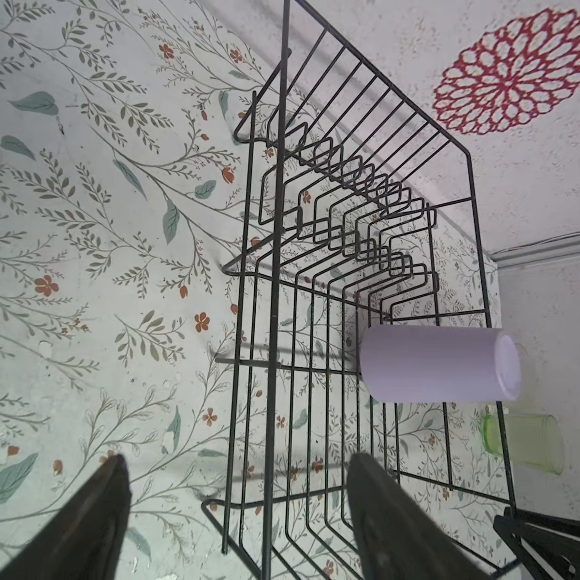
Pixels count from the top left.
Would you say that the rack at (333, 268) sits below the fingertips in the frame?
No
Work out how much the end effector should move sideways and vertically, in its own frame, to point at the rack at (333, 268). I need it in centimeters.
Right: 12 centimeters, down: 8 centimeters
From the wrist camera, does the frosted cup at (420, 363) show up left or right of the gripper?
Right
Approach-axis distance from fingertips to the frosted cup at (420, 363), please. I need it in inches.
8 inches
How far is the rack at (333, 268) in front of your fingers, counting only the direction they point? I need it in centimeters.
32 centimeters
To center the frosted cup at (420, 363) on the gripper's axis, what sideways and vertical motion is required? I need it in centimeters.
Right: 18 centimeters, down: 12 centimeters
